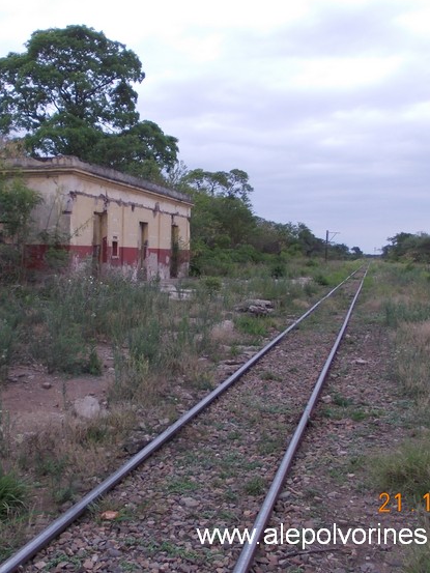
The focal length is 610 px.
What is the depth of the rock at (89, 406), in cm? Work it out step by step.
Endpoints: (72, 407), (101, 407)
Actual size ~ 33.4 cm
Size in the image = 101 - 72 = 29 px
Distance = focal length * actual size / size in the image = 610 * 33.4 / 29 = 702.6 cm
